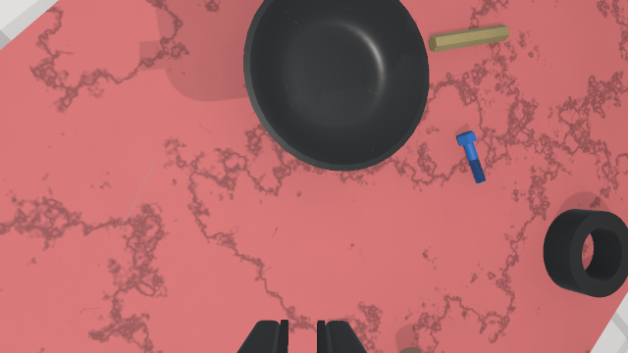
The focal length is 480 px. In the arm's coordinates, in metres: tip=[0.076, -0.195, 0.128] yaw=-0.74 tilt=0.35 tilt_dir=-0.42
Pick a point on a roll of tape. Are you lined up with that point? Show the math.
Roll of tape: at (604, 253)
Spot straight below the gripper: (218, 252)
Offset right in the image ≈ 0.235 m
Offset up in the image ≈ -0.010 m
Image right, in the arm's axes = (cos(yaw), sin(yaw)) = (cos(-0.74), sin(-0.74)) = (0.738, -0.674)
Image up, in the arm's axes = (-sin(yaw), cos(yaw)) = (0.674, 0.738)
Move = offset right × image right + offset up × image up = 0.235 × (0.738, -0.674) + (-0.010) × (0.674, 0.738) = (0.167, -0.166) m
New position = tip + move = (0.076, -0.195) + (0.167, -0.166) = (0.243, -0.361) m
Length of the move = √(0.167² + (-0.166)²) = 0.235 m
Lined up (within 0.02 m)? 0.235 ≥ 0.02, so no
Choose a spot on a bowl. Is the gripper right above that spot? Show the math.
Bowl: at (337, 78)
Spot straight below the gripper: (218, 252)
Offset right in the image ≈ 0.057 m
Offset up in the image ≈ 0.084 m
Image right, in the arm's axes = (cos(yaw), sin(yaw)) = (cos(-0.74), sin(-0.74)) = (0.738, -0.674)
Image up, in the arm's axes = (-sin(yaw), cos(yaw)) = (0.674, 0.738)
Move = offset right × image right + offset up × image up = 0.057 × (0.738, -0.674) + 0.084 × (0.674, 0.738) = (0.099, 0.024) m
New position = tip + move = (0.076, -0.195) + (0.099, 0.024) = (0.175, -0.171) m
Length of the move = √(0.099² + 0.024²) = 0.102 m
Lined up (within 0.02 m)? 0.102 ≥ 0.02, so no
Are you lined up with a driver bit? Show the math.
Driver bit: at (468, 37)
Spot straight below the gripper: (218, 252)
Offset right in the image ≈ 0.132 m
Offset up in the image ≈ 0.112 m
Image right, in the arm's axes = (cos(yaw), sin(yaw)) = (cos(-0.74), sin(-0.74)) = (0.738, -0.674)
Image up, in the arm's axes = (-sin(yaw), cos(yaw)) = (0.674, 0.738)
Move = offset right × image right + offset up × image up = 0.132 × (0.738, -0.674) + 0.112 × (0.674, 0.738) = (0.173, -0.006) m
New position = tip + move = (0.076, -0.195) + (0.173, -0.006) = (0.249, -0.201) m
Length of the move = √(0.173² + (-0.006)²) = 0.173 m
Lined up (within 0.02 m)? 0.173 ≥ 0.02, so no
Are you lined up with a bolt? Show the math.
Bolt: at (471, 154)
Spot straight below the gripper: (218, 252)
Offset right in the image ≈ 0.135 m
Offset up in the image ≈ 0.049 m
Image right, in the arm's axes = (cos(yaw), sin(yaw)) = (cos(-0.74), sin(-0.74)) = (0.738, -0.674)
Image up, in the arm's axes = (-sin(yaw), cos(yaw)) = (0.674, 0.738)
Move = offset right × image right + offset up × image up = 0.135 × (0.738, -0.674) + 0.049 × (0.674, 0.738) = (0.133, -0.055) m
New position = tip + move = (0.076, -0.195) + (0.133, -0.055) = (0.209, -0.250) m
Length of the move = √(0.133² + (-0.055)²) = 0.144 m
Lined up (within 0.02 m)? 0.144 ≥ 0.02, so no
